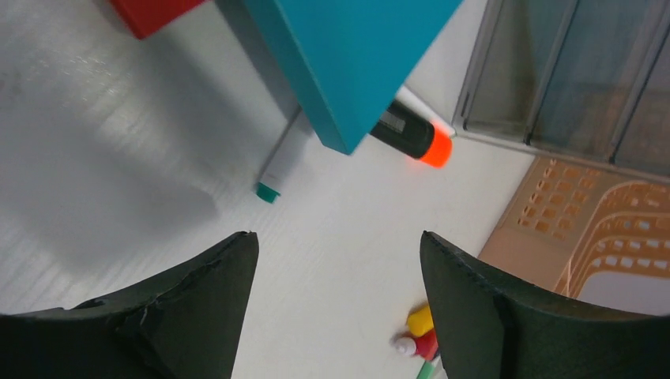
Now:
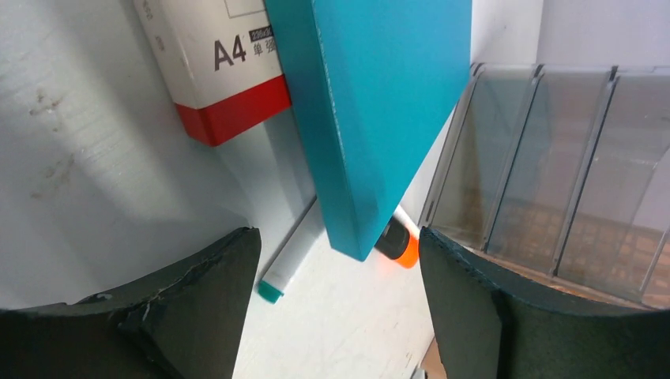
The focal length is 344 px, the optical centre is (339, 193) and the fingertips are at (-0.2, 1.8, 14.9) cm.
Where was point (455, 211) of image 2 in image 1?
[502, 103]
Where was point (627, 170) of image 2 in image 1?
out of view
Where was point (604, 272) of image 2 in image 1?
[667, 155]
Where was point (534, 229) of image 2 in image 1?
[588, 113]
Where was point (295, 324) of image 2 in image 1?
[304, 223]
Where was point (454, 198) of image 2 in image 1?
[500, 88]
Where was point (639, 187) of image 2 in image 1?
out of view
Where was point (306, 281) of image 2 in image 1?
[306, 179]
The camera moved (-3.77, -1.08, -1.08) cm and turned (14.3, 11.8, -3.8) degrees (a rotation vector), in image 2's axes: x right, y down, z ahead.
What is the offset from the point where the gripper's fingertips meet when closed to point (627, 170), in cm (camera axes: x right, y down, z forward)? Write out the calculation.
Match in image 1: out of view, so can't triangulate
Estimated depth ≈ 23.8 cm
Right of the camera ≈ 20.3 cm
Down from the camera ≈ -1.6 cm
From the fingertips = (right, down, depth) - fingertips = (20.3, -1.6, 23.8) - (-0.2, 1.8, 14.9) = (20.5, -3.4, 8.9) cm
Would closing now pinch that exact spot? no
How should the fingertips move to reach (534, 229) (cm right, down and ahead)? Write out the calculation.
Match in image 1: (588, 113)
Lens distortion: small
Without the rotation = (588, 113) rotated by (-14.3, -11.8, 3.8) degrees = (491, 217)
Disparity in x = 491 - 534 = -43 px
Pixels from centre = 491 - 339 = 152 px
Depth = (focal length × move right - pixels from centre × move ahead) / disparity = (344 × (-3.77) - 152 × (-1.08)) / (-43) = (-1296.88 - (-164.16)) / (-43) = -1132.72 / (-43) = 26.3 cm
Right of the camera ≈ 15.1 cm
Down from the camera ≈ 2.8 cm
From the fingertips = (right, down, depth) - fingertips = (15.1, 2.8, 26.3) - (-0.2, 1.8, 14.9) = (15.3, 1.0, 11.4) cm
Would closing now pinch that exact spot? no
